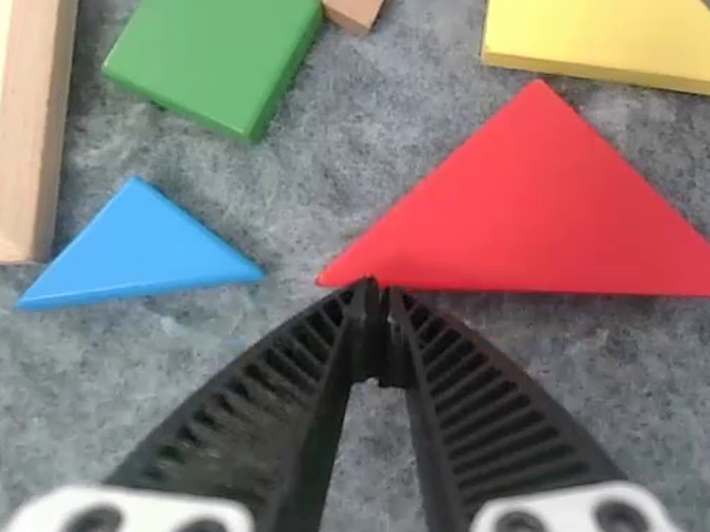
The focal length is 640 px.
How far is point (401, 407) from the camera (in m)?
0.136
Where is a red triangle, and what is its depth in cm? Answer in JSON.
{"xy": [541, 206], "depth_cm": 13.7}
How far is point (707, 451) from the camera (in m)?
0.138
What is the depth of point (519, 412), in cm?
9.0
